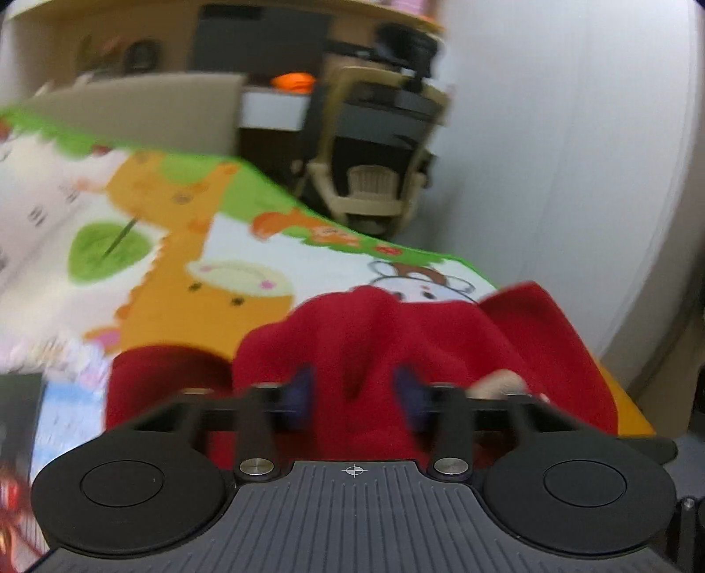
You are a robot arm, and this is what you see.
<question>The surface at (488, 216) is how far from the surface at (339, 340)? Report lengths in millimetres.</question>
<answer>1143</answer>
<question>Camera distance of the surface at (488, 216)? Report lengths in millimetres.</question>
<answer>1131</answer>
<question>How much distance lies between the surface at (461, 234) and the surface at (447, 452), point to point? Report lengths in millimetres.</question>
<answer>1338</answer>
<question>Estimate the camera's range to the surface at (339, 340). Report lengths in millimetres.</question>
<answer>153</answer>
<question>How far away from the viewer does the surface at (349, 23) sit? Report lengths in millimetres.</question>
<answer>1379</answer>
